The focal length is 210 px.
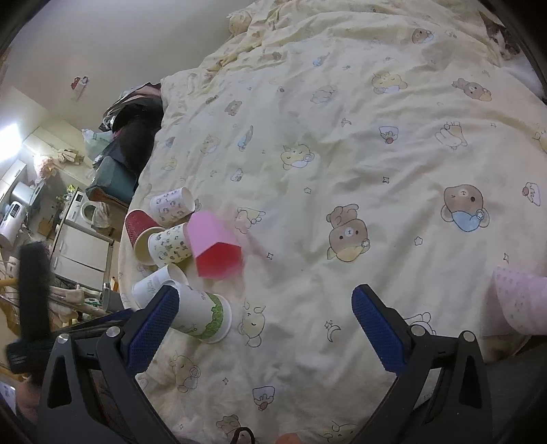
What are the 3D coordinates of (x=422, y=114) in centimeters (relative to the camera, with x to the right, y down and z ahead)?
(21.0, -15.1, 19.0)

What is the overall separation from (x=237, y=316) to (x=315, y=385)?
12.9 centimetres

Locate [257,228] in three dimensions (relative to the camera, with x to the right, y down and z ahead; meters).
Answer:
(-0.010, 0.002, 0.286)

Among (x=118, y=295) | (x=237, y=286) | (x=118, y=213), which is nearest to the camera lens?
(x=237, y=286)

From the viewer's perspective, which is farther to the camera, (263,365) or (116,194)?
(116,194)

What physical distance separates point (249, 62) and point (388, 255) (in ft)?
2.83

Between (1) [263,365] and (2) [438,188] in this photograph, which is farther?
(1) [263,365]

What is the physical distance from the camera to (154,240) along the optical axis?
1.044 ft

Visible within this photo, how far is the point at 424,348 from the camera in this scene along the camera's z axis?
49 millimetres

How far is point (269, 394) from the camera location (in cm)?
17.5

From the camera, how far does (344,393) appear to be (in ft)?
0.44

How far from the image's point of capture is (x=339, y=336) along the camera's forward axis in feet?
0.54

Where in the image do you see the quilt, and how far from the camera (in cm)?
[342, 154], 25.1 cm

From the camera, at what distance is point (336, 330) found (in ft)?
0.56

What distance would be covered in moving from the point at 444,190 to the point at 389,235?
0.263ft

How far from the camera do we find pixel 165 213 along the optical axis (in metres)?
0.37

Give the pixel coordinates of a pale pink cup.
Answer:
[520,301]

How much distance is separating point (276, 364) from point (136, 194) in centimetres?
61.3

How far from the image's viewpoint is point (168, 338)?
27.5cm
